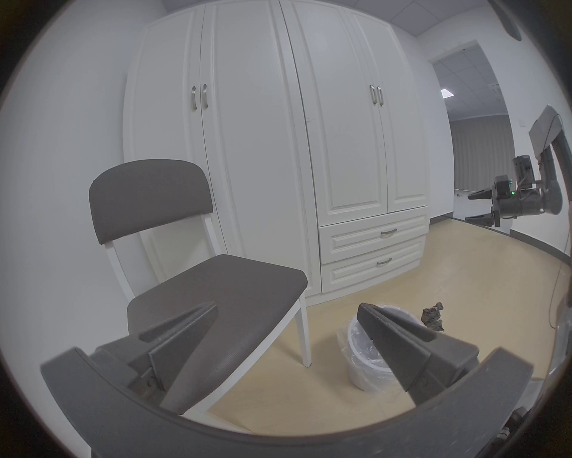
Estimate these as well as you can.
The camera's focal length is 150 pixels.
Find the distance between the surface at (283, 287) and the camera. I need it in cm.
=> around 31.7 cm
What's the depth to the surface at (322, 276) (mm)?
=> around 743 mm
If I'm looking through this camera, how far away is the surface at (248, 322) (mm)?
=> around 230 mm
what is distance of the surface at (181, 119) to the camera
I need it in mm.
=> around 452 mm
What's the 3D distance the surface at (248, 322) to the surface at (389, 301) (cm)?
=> around 81.9 cm
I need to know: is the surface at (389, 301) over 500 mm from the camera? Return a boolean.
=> true
